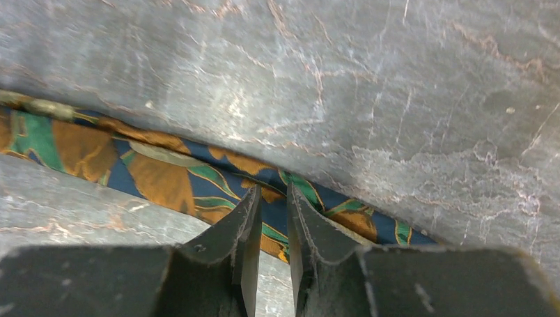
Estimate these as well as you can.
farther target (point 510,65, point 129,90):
point 129,90
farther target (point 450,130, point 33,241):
point 33,241
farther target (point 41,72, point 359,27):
point 41,72
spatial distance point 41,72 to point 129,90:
0.059 m
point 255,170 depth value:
0.162 m
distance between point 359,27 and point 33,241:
0.242 m
